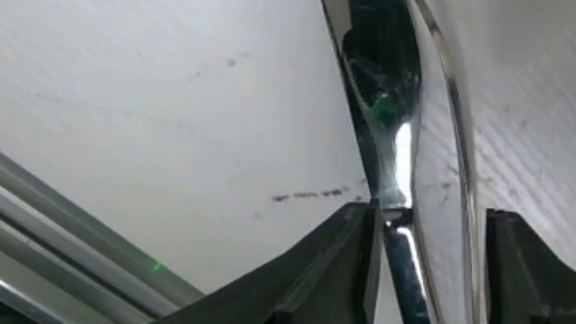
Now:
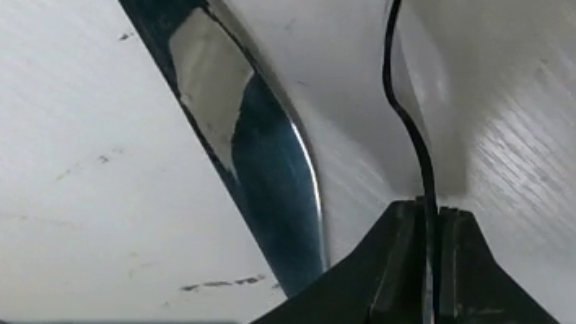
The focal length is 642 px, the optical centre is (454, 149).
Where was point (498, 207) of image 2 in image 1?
[560, 128]
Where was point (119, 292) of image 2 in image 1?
[217, 201]
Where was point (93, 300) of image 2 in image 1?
[193, 209]
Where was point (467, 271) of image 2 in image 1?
on the gripper
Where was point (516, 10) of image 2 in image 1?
out of view
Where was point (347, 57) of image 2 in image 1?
out of view
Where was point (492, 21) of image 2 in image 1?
out of view
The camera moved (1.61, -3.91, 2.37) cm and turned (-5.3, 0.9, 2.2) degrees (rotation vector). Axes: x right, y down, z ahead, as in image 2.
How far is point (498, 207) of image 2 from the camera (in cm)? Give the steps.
Same point in image 1: (560, 128)
Lens distortion: small
With the camera's turn undone = (560, 128) rotated by (5.3, -0.9, -2.2) degrees = (548, 64)
Parallax in y = 64 − 207 = -143 px
Pixels from centre = 64 − 149 = -85 px
Depth = (focal length × move down − pixels from centre × move ahead) / parallax = (642 × (-3.91) − (-85) × 2.37) / (-143) = (-2510.22 − (-201.45)) / (-143) = -2308.77 / (-143) = 16.1 cm
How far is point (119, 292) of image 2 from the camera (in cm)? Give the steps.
Same point in image 1: (217, 201)
Lens distortion: small
With the camera's turn undone = (217, 201) rotated by (5.3, -0.9, -2.2) degrees = (207, 151)
Parallax in y = 151 − 292 = -141 px
Pixels from centre = 151 − 149 = 2 px
Depth = (focal length × move down − pixels from centre × move ahead) / parallax = (642 × (-3.91) − 2 × 2.37) / (-141) = (-2510.22 − 4.74) / (-141) = -2514.96 / (-141) = 17.8 cm
